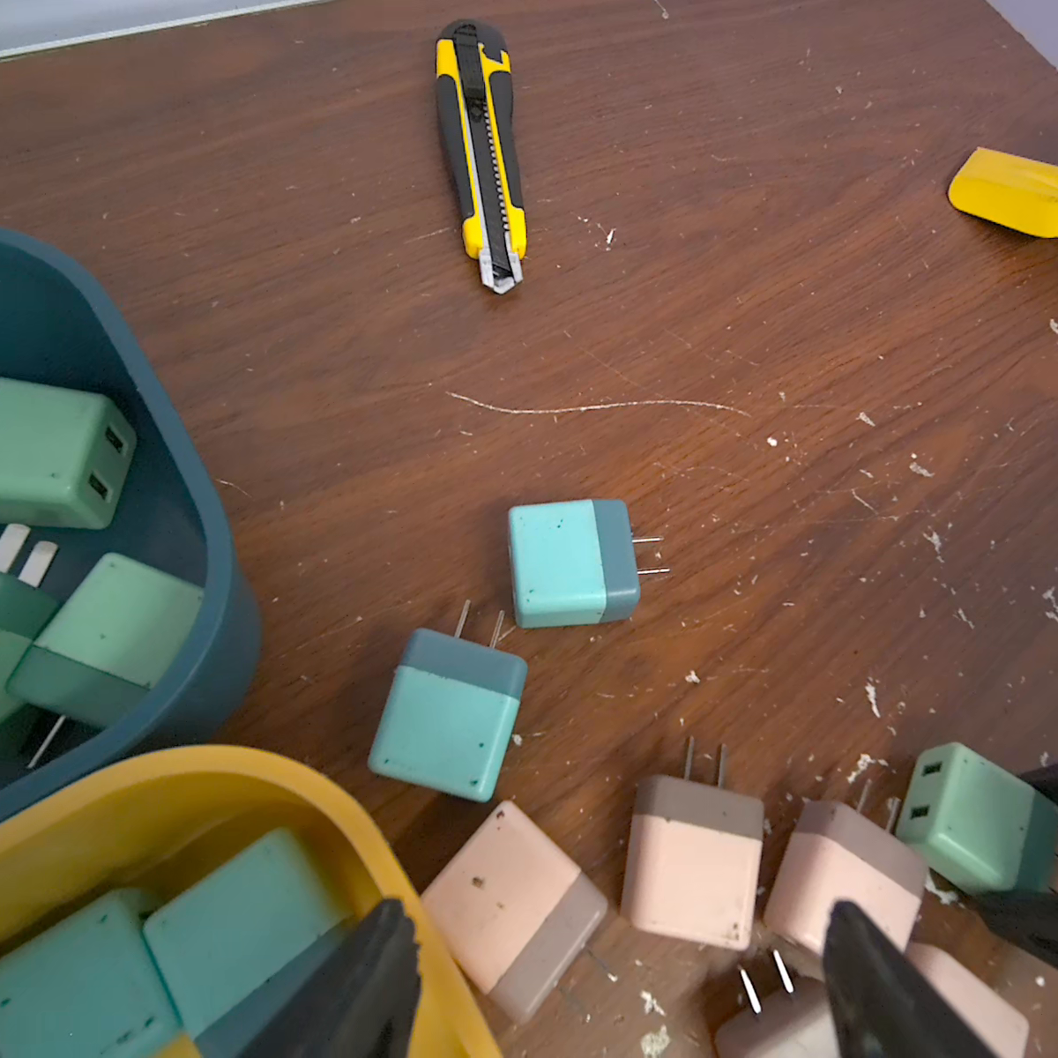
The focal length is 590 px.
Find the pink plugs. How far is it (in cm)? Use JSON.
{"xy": [692, 860], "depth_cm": 18.9}
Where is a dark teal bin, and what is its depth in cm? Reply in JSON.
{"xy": [39, 276], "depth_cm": 17.7}
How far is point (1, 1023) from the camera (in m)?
0.14
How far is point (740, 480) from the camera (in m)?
0.28
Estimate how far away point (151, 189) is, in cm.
26.7
